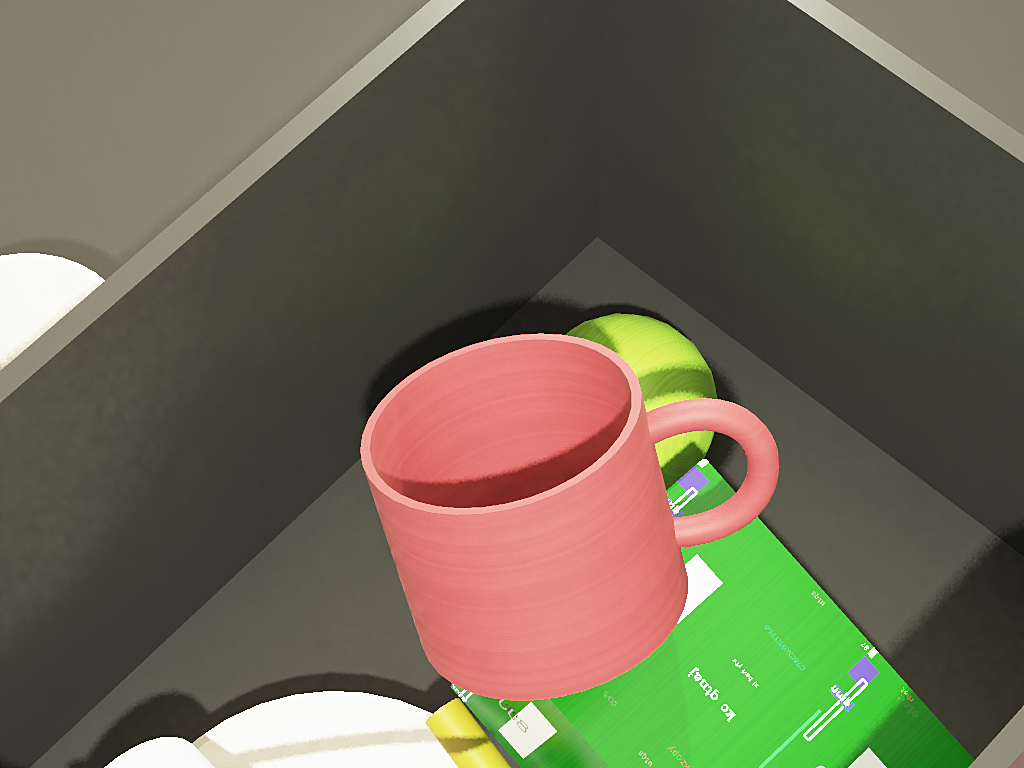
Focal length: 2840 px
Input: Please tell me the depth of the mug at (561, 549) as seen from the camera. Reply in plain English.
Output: The camera sees the mug at (561, 549) at a depth of 33.4 inches.
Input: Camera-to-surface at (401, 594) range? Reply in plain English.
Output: The distance between the lens and the surface at (401, 594) is 41.4 inches.
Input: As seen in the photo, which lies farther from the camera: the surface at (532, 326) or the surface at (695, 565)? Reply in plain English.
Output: In this photo, of the surface at (532, 326) and the surface at (695, 565), the more distant one is the surface at (532, 326).
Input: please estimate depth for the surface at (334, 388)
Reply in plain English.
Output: The z-distance from the camera to the surface at (334, 388) is 40.3 inches.
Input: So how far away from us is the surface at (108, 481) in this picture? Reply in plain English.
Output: The z-distance from the camera to the surface at (108, 481) is 36.6 inches.
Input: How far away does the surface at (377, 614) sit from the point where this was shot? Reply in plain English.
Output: Relative to the camera, the surface at (377, 614) sits at a depth of 41.2 inches.
